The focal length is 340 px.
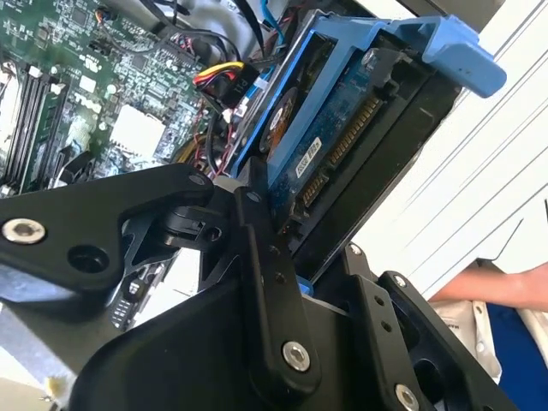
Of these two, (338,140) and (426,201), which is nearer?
(338,140)

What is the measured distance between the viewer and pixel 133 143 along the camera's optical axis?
35.3 cm

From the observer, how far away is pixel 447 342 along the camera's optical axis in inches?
3.77

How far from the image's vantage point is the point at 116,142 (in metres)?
0.35

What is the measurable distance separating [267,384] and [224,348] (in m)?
0.01

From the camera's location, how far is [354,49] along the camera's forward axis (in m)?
0.11

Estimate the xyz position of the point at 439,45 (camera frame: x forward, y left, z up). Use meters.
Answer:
(0.082, -0.041, 0.039)

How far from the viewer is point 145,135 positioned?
349 millimetres

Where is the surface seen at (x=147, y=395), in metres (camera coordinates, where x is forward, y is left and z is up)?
(0.053, 0.020, -0.030)

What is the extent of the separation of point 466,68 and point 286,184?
0.06 meters

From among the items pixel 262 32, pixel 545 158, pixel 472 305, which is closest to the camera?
pixel 262 32

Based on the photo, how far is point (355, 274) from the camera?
0.11 meters

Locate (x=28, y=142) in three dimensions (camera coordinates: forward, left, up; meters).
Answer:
(0.342, 0.250, 0.064)

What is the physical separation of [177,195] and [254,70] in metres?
0.09

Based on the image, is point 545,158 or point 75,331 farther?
point 545,158

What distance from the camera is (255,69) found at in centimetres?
16.1

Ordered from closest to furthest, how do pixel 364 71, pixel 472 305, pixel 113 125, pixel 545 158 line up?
pixel 364 71 < pixel 113 125 < pixel 545 158 < pixel 472 305

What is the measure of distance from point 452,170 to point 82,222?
0.41 metres

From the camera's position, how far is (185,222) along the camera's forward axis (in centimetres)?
10.2

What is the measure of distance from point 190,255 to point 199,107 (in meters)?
0.16

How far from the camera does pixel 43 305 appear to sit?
61mm

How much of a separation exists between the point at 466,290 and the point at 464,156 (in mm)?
328

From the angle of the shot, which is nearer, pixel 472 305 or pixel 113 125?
pixel 113 125
